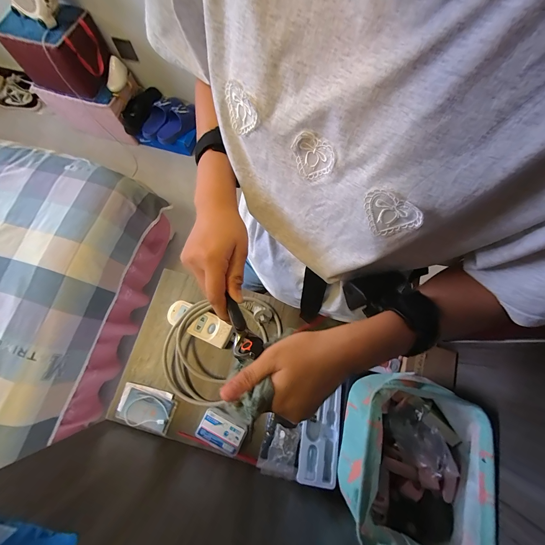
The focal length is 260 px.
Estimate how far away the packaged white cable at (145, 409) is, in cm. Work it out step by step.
Edges: (119, 400), (172, 416)
True span across the line of sight ≈ 10.2 cm
Apparent span = √((172 − 119)² + (416 − 400)²) = 55 px
Depth = focal length × true span ÷ apparent span = 260 × 10.2 ÷ 55 = 48.2 cm
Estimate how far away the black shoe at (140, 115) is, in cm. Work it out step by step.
Edges: (154, 87), (126, 133)
True span across the line of sight ≈ 26.1 cm
Apparent span = √((154 − 126)² + (133 − 87)²) = 54 px
Depth = focal length × true span ÷ apparent span = 260 × 26.1 ÷ 54 = 125.7 cm
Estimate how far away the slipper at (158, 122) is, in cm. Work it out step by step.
Edges: (168, 97), (146, 140)
True span across the line of sight ≈ 23.7 cm
Apparent span = √((168 − 146)² + (140 − 97)²) = 48 px
Depth = focal length × true span ÷ apparent span = 260 × 23.7 ÷ 48 = 128.4 cm
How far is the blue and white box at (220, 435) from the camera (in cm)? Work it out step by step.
Edges: (201, 419), (242, 443)
True span across the line of sight ≈ 8.4 cm
Apparent span = √((242 − 201)² + (443 − 419)²) = 48 px
Depth = focal length × true span ÷ apparent span = 260 × 8.4 ÷ 48 = 45.5 cm
